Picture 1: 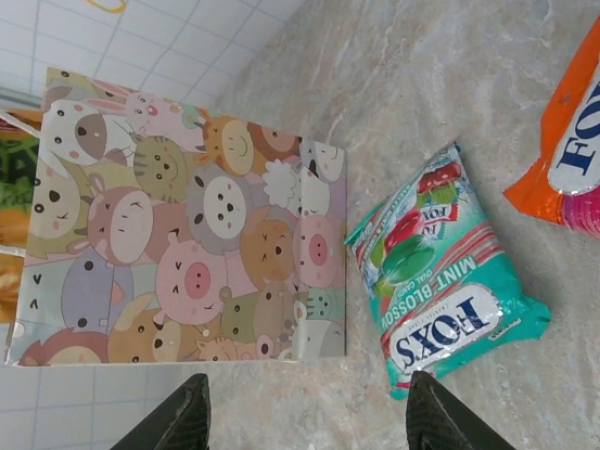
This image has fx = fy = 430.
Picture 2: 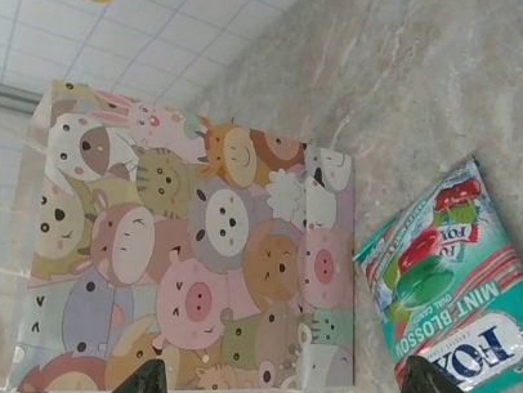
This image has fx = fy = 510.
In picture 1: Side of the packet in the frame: right.
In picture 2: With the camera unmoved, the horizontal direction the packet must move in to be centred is left.
